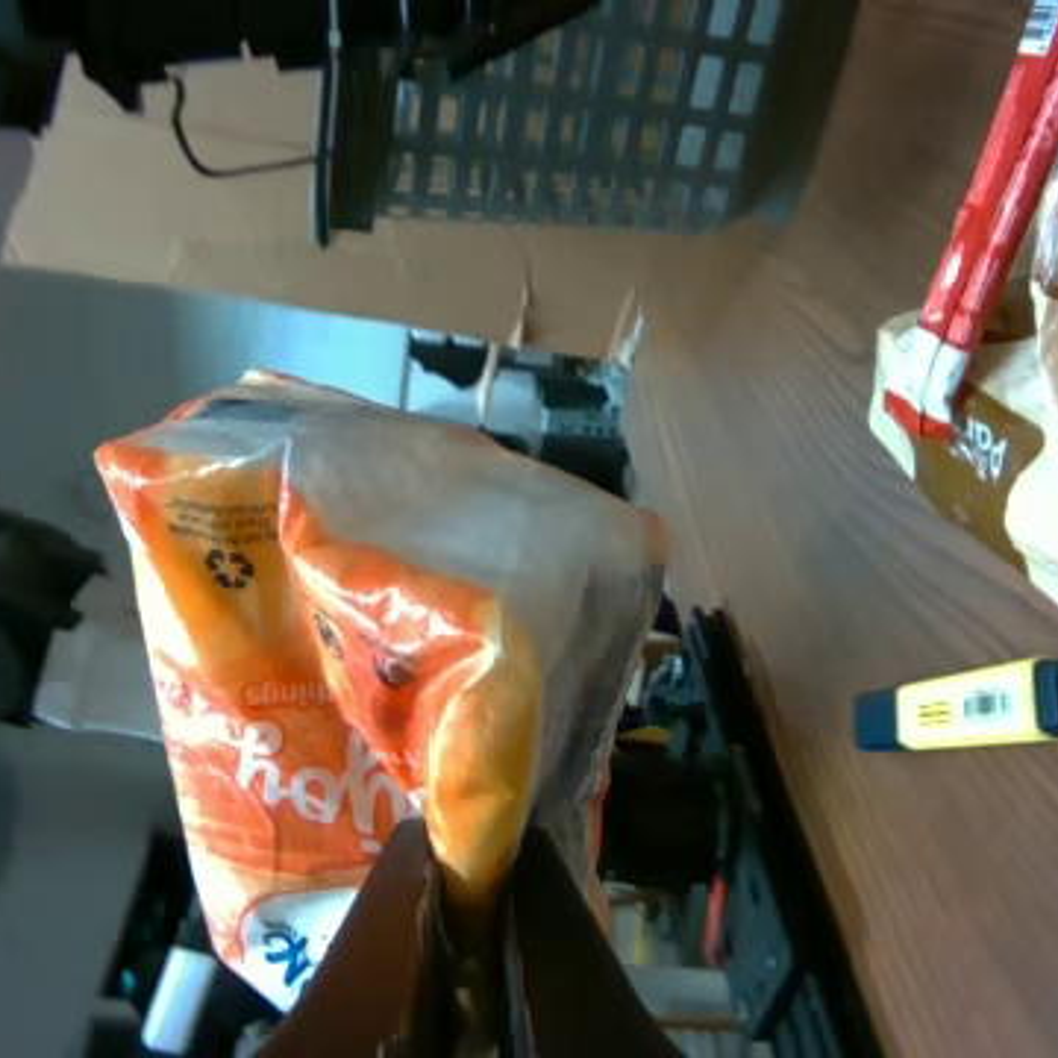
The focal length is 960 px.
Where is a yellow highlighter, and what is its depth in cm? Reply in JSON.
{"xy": [1012, 703], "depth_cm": 30.5}
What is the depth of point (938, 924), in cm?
34.4
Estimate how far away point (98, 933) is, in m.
4.825
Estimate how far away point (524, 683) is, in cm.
8.4
